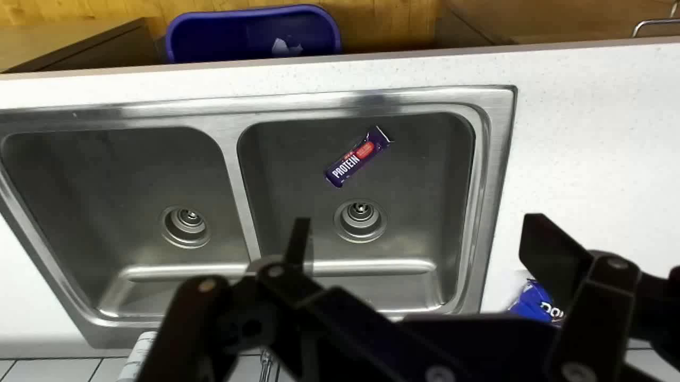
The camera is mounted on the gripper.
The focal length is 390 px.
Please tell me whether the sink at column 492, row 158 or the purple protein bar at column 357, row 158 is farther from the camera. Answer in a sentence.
Looking at the sink at column 492, row 158 and the purple protein bar at column 357, row 158, the one further back is the purple protein bar.
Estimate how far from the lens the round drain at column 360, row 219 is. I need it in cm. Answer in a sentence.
The round drain at column 360, row 219 sits 82.6 centimeters from the camera.
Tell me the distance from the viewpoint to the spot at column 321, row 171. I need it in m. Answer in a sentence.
Relative to the camera, the spot at column 321, row 171 sits at a depth of 0.750 meters.
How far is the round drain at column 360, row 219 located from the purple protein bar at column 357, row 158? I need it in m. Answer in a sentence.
Going straight from the round drain at column 360, row 219 to the purple protein bar at column 357, row 158 covers 0.164 meters.
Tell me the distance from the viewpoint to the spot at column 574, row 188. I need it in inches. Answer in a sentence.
Looking through the camera, the spot at column 574, row 188 is about 23.8 inches away.
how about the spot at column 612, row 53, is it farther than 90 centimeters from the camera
no
